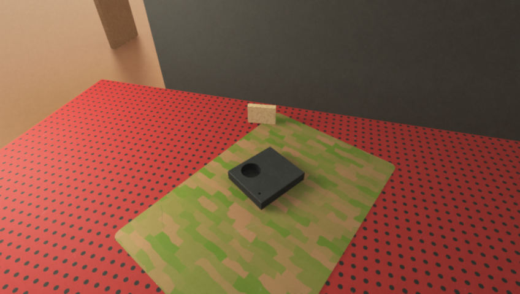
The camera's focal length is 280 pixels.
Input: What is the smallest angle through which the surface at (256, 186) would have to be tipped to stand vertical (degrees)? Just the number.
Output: 90
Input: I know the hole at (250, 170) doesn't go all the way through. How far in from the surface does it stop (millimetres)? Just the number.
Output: 15
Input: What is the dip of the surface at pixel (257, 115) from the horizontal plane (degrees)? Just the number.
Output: 90
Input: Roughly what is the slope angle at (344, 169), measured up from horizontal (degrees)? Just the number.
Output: 0
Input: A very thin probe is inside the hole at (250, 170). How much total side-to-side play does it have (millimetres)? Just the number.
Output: 34
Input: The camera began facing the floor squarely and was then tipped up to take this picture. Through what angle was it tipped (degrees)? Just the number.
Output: 48
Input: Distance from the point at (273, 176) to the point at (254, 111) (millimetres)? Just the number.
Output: 175
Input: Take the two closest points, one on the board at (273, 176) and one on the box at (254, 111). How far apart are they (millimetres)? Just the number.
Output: 91
